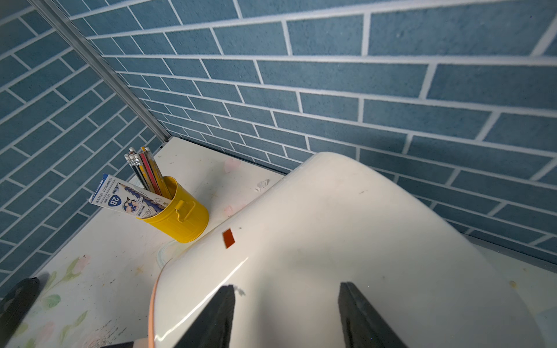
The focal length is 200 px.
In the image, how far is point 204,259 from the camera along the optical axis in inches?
5.30

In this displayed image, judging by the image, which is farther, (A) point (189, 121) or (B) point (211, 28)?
(A) point (189, 121)

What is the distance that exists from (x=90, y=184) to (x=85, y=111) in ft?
0.672

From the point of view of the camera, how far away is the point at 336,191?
0.138 meters

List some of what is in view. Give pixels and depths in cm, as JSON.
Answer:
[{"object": "yellow pencil cup", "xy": [181, 217], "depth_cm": 38.5}]

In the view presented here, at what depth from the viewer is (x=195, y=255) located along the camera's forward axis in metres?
0.142

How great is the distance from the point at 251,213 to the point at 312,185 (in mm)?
50

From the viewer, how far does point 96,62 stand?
530mm

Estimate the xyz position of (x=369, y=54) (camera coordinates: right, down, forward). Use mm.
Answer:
(91, -122, 203)

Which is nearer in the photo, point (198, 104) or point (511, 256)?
point (511, 256)

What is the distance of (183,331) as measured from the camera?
0.107 m

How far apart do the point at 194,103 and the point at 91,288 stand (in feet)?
1.503

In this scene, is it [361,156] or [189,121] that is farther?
[189,121]

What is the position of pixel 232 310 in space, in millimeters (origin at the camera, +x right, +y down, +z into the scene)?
(-23, 58, 93)

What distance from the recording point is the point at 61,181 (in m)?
0.556

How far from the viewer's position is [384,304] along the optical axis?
0.097m

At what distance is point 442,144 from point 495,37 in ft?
0.363

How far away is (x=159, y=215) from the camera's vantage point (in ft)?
1.172
